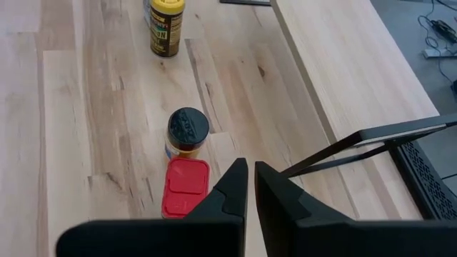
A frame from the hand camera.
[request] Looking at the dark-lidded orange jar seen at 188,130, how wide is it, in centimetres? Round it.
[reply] about 4 centimetres
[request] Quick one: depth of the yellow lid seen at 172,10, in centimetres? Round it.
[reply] about 32 centimetres
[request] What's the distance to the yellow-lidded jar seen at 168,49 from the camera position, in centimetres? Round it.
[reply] about 39 centimetres
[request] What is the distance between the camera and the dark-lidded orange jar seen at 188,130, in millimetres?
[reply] about 249 millimetres
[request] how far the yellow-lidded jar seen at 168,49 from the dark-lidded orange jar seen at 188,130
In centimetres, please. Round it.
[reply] about 21 centimetres
